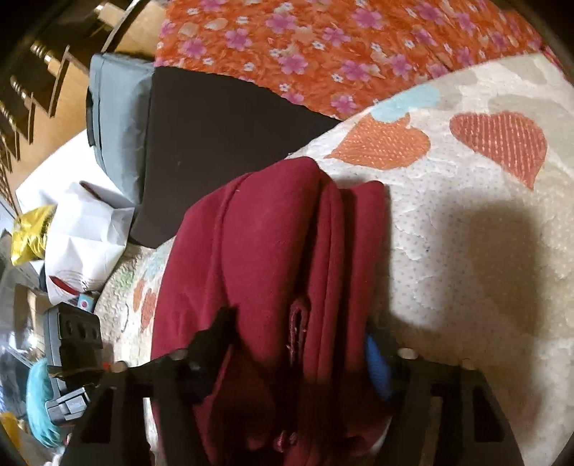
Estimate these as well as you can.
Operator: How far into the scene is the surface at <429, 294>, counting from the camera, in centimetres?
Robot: 9.7cm
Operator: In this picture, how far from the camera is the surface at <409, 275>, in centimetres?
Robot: 11.0cm
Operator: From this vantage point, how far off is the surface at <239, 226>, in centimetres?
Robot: 14.1cm
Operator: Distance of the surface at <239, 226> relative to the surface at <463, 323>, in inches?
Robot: 5.6in
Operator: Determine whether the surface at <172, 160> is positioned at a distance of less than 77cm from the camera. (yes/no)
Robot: yes
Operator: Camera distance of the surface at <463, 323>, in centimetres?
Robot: 7.8cm
